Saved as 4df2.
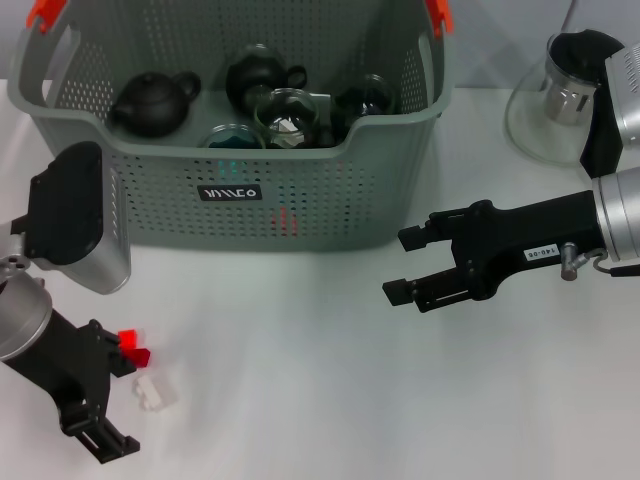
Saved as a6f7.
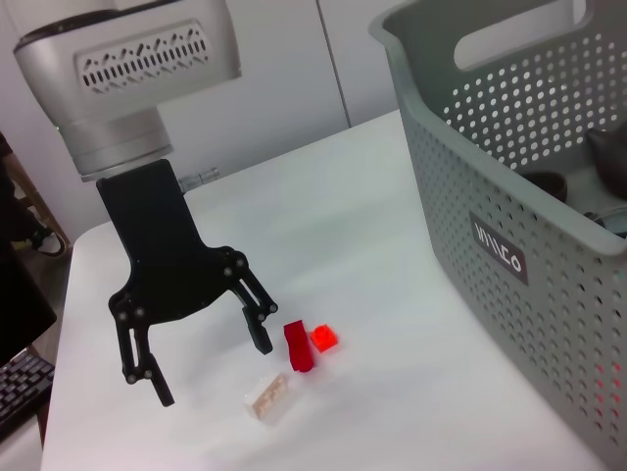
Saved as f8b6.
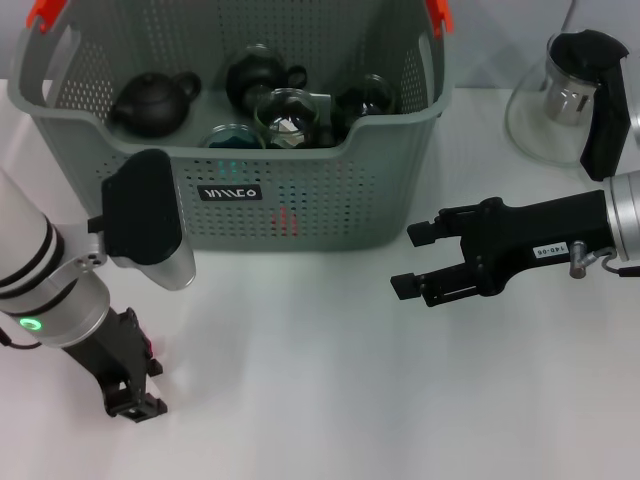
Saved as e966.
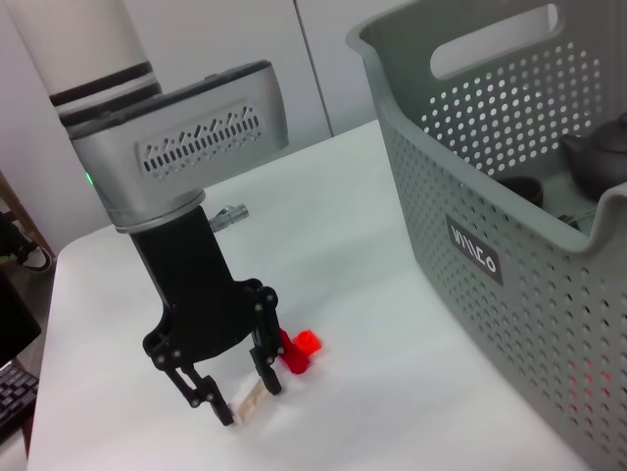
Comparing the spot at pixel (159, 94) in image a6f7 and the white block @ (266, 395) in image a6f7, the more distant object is the white block @ (266, 395) in image a6f7.
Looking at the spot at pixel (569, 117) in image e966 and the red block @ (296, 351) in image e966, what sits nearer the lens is the red block @ (296, 351) in image e966.
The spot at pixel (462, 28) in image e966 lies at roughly 44 cm from the camera.
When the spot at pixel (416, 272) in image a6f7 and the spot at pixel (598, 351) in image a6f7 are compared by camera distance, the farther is the spot at pixel (416, 272) in image a6f7.
